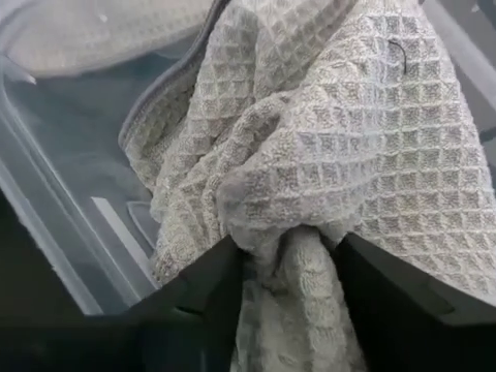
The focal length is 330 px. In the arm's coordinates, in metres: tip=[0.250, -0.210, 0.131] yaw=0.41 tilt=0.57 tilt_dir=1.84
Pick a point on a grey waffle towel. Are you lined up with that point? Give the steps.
Grey waffle towel: at (343, 177)
Going straight down, the gripper lands at: (294, 244)
Error right in the picture ≈ 0.008 m
Error up in the picture ≈ 0.015 m
Picture right, in the arm's axes = (cos(yaw), sin(yaw)) = (cos(0.41), sin(0.41)) = (0.917, 0.399)
Picture up, in the arm's axes = (-sin(yaw), cos(yaw)) = (-0.399, 0.917)
Move = error right × picture right + error up × picture up = 0.008 × (0.917, 0.399) + 0.015 × (-0.399, 0.917) = (0.001, 0.017) m
Goal = tip + move = (0.250, -0.210) + (0.001, 0.017) = (0.251, -0.193) m
Length of the move = √(0.001² + 0.017²) = 0.017 m
Lined up (within 0.02 m)? 0.017 < 0.02, so yes
